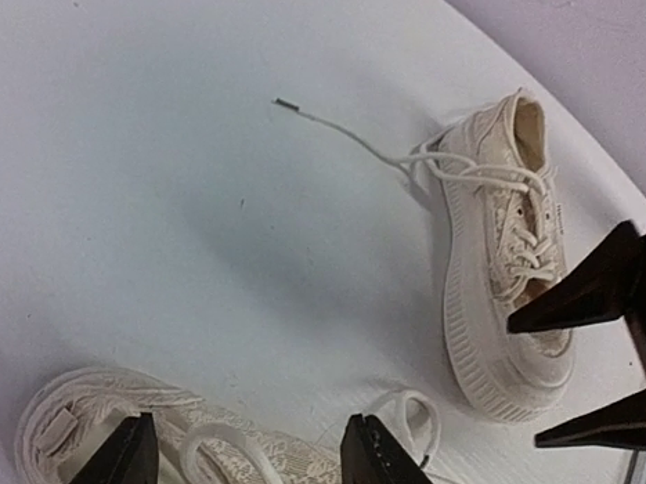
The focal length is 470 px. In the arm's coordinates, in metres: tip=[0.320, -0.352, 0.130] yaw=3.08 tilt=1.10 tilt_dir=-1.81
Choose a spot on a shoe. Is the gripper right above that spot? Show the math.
Shoe: at (227, 473)
Spot straight below the gripper: (171, 463)
Offset right in the image: about 0.009 m
Offset up in the image: about -0.007 m
Image right, in the arm's axes = (cos(yaw), sin(yaw)) = (cos(3.08), sin(3.08)) = (-0.998, 0.062)
Image up, in the arm's axes = (-sin(yaw), cos(yaw)) = (-0.062, -0.998)
Move = offset right * image right + offset up * image up = 0.009 * (-0.998, 0.062) + (-0.007) * (-0.062, -0.998) = (-0.009, 0.008) m
Goal = tip + move = (0.320, -0.352) + (-0.009, 0.008) = (0.311, -0.344) m
Length of the move = sqrt((-0.009)^2 + 0.008^2) = 0.012 m
Lined up (within 0.02 m)? 0.012 < 0.02, so yes
